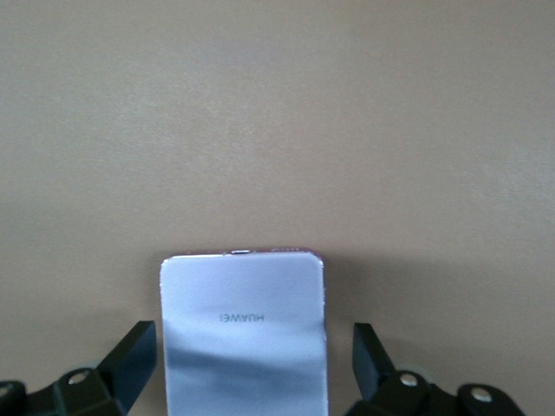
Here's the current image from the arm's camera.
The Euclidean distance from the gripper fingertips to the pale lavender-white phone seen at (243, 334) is 0.6 in.
